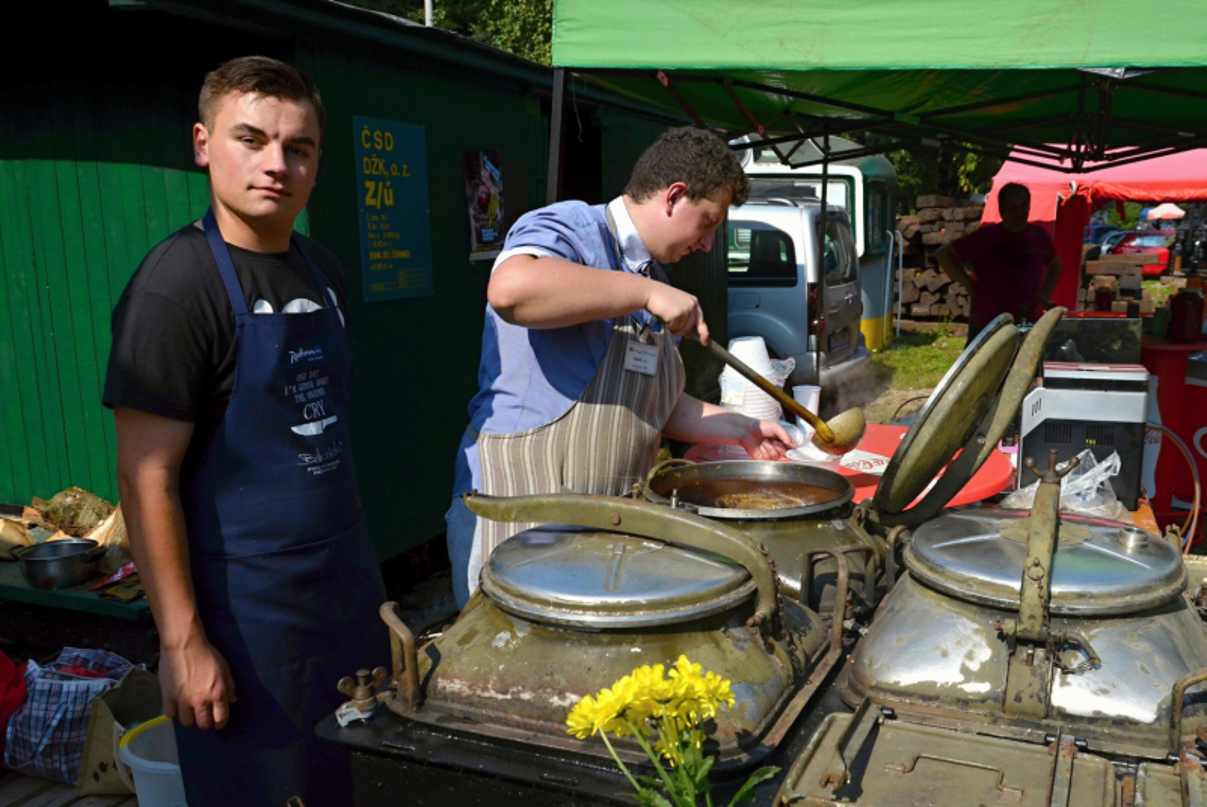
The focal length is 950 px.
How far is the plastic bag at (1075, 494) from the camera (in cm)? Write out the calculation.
Edges: (1000, 503), (1132, 520)
Actual size ≈ 35.9 cm
Apparent size = √((1132 - 1000)² + (520 - 503)²) = 133 px
Depth = focal length · actual size / apparent size = 950 · 35.9 / 133 = 256.4 cm
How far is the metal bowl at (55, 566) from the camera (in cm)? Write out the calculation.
Edges: (18, 562), (106, 549)
Actual size ≈ 36.7 cm
Apparent size = √((106 - 18)² + (562 - 549)²) = 89 px
Depth = focal length · actual size / apparent size = 950 · 36.7 / 89 = 391.7 cm
